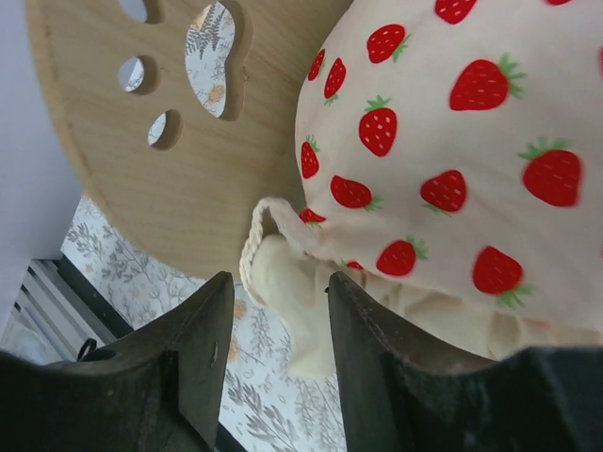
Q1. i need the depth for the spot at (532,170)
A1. approximately 0.129 meters

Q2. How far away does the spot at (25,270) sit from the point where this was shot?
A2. approximately 0.559 meters

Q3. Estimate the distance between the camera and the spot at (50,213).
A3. approximately 0.548 meters

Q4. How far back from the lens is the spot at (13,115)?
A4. approximately 0.458 meters

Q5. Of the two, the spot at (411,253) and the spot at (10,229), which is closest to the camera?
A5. the spot at (411,253)

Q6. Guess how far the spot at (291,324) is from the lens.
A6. approximately 0.213 meters

